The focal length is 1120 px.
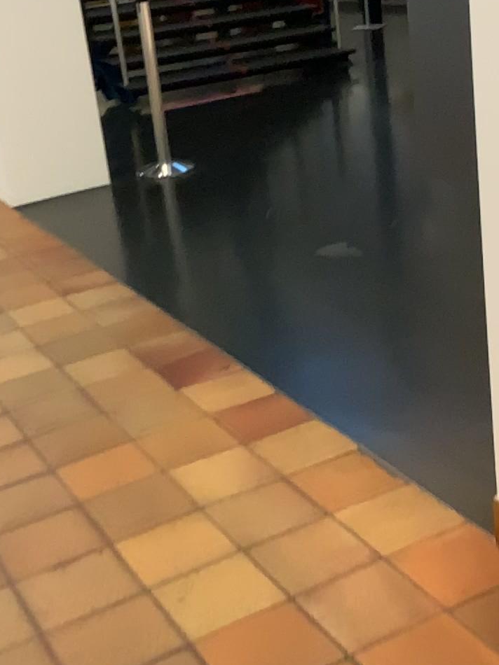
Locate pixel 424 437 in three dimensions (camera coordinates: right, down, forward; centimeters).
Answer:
(50, 30, 319)

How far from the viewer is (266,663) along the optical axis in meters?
2.37

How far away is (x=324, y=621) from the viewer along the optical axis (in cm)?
247

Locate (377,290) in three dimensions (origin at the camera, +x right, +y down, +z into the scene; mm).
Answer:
(495, -161, 4331)

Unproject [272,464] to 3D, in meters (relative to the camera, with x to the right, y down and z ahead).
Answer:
(0.06, 0.37, 3.18)

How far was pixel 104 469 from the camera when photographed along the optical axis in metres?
3.27

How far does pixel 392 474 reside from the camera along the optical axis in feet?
9.93

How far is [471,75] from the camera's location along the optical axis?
7.25ft

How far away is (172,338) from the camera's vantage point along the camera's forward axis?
416 centimetres

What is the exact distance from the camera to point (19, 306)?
4.67 metres

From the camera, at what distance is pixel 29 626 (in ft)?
8.53

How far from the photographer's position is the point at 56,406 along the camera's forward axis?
3.72m
